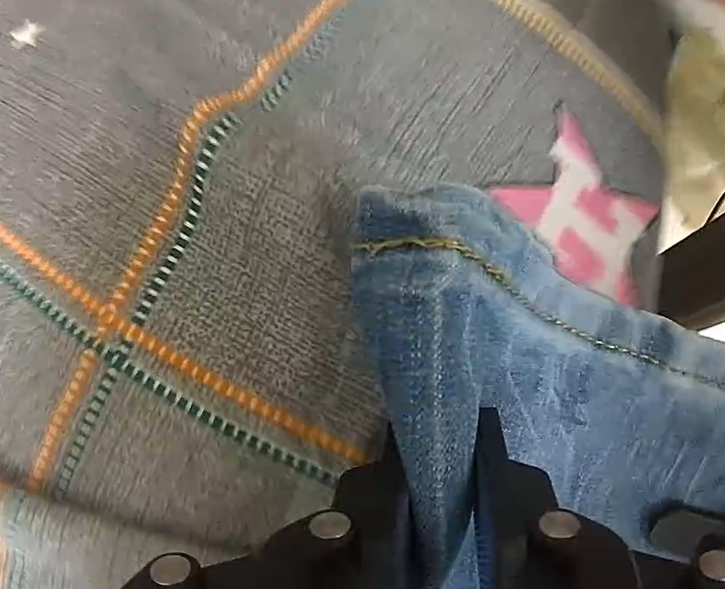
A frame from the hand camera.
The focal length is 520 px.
1. Nearer to camera: the jeans at pixel (554, 378), or the bedspread at pixel (146, 140)?
The nearer one is the jeans.
2. What distance separates the point at (277, 141) from the camera? I need it in centimetres. Roughly is fine.
Looks like 18 cm.
3. Say the depth of the point at (557, 389). I need it in centimetres. Roughly is fine.
Roughly 14 cm from the viewpoint.
4. Along the viewing direction, how far away is the point at (348, 69)? I need it in centimetres. Roughly is fine.
Looks like 19 cm.
5. How far does the point at (77, 280) lie from the point of view of this shot? I need it in centimetres. Roughly is fine.
Somewhere near 16 cm.
6. Which sits closer to the camera, the point at (620, 267) or the point at (338, 429), in this frame?
The point at (338, 429) sits closer.
7. Depth to the point at (671, 503), please. I need it in centimetres. Roughly is fine.
The point at (671, 503) sits about 14 cm away.
